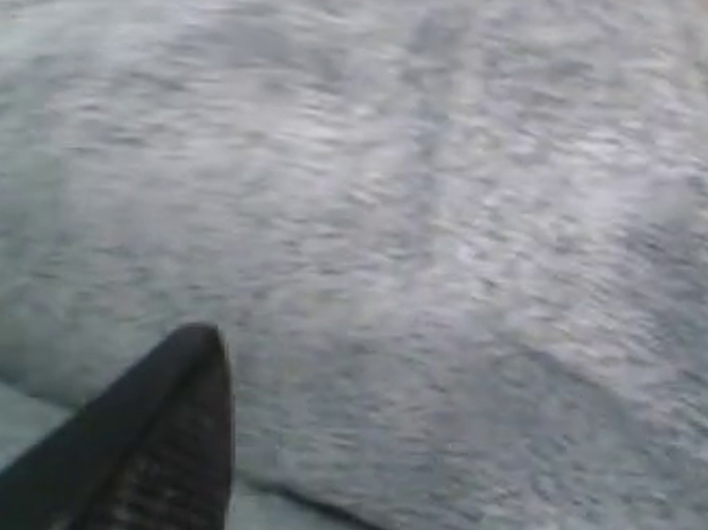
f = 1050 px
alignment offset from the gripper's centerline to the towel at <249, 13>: left by 0.04 meters, up by 0.03 meters
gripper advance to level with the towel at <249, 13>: 0.07 meters
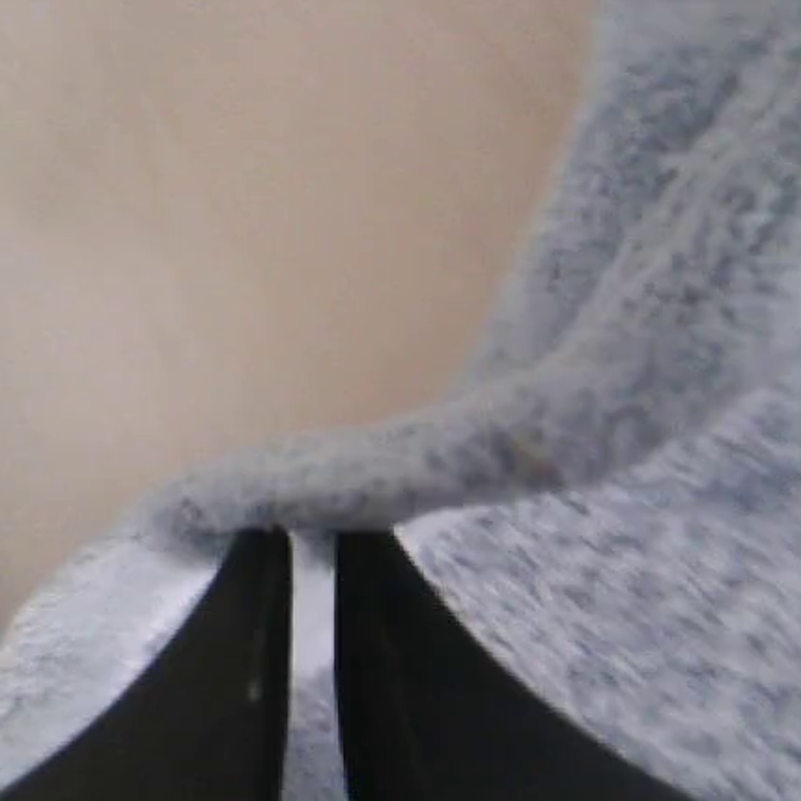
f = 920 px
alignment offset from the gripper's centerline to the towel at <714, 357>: right by 0.05 meters, up by 0.03 meters
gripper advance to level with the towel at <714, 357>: 0.01 meters
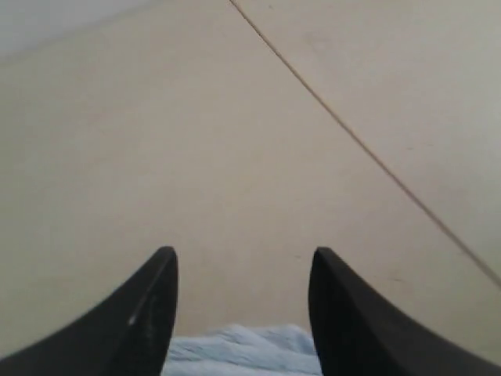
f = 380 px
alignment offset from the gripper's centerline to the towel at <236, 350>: left by 0.01 meters, down by 0.15 meters
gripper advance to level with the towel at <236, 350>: 0.12 meters
